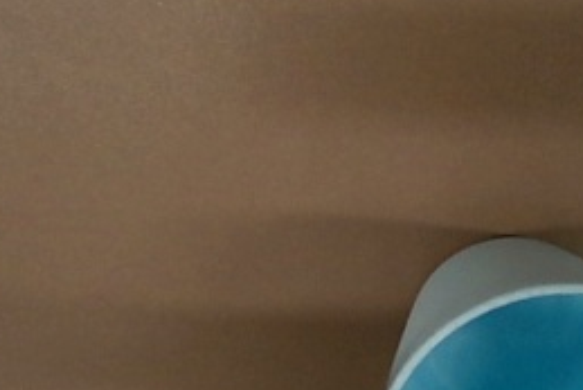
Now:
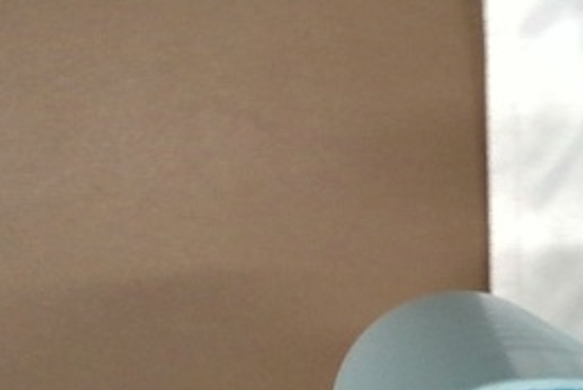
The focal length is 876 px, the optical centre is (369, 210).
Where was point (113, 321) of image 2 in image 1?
[317, 167]
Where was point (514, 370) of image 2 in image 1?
moved
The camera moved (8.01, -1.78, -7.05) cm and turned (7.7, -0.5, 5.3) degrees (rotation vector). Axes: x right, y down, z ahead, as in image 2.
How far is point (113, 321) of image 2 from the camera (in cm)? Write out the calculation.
Same point in image 1: (317, 167)
Lens distortion: small
Without the rotation = (317, 167) rotated by (-7.7, 0.5, -5.3) degrees = (326, 289)
Parallax in x = 326 - 113 = 213 px
Pixels from centre = 326 - 369 = -43 px
Depth = (focal length * move right - pixels from centre * move ahead) / parallax = (876 * 8.01 - (-43) * (-7.05)) / 213 = (7016.76 - 303.15) / 213 = 6713.61 / 213 = 31.5 cm
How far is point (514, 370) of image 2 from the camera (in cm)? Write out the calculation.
Same point in image 1: it moved, so can't triangulate
Depth ≈ 14.0 cm
